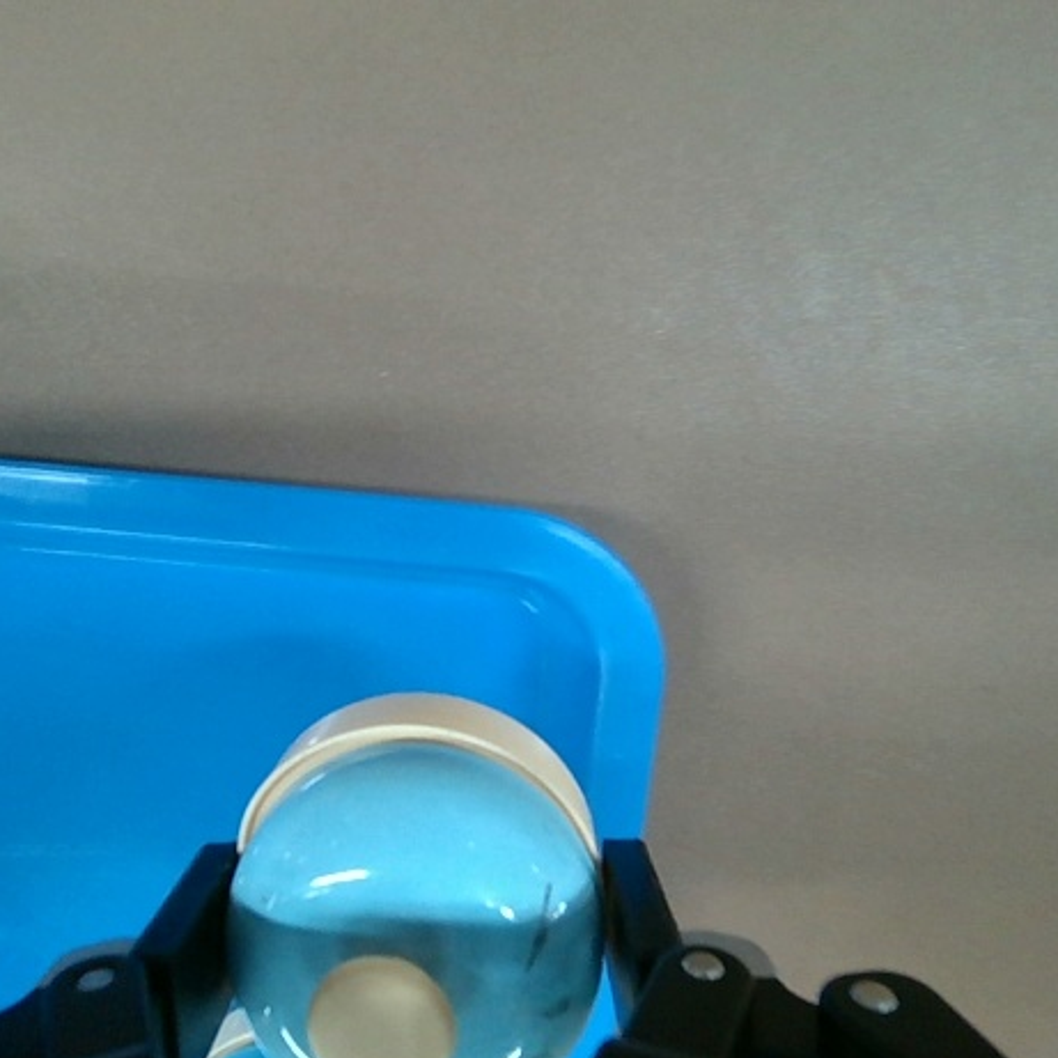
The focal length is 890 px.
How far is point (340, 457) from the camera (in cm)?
21.4
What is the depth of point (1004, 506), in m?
0.215
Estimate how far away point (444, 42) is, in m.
0.197
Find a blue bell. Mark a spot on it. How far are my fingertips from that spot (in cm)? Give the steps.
Where the fingertips would meet: at (421, 877), depth ≈ 16.4 cm
Blue bell: at (418, 939), depth ≈ 11.7 cm
Ahead = object depth - fingertip depth = 11.7 - 16.4 = -4.7 cm
Right of the fingertips ≈ 0.3 cm
Down from the fingertips ≈ -0.9 cm
Distance = √(ahead² + right² + down²) = √((-4.7)² + 0.3² + (-0.9)²) = 4.8 cm
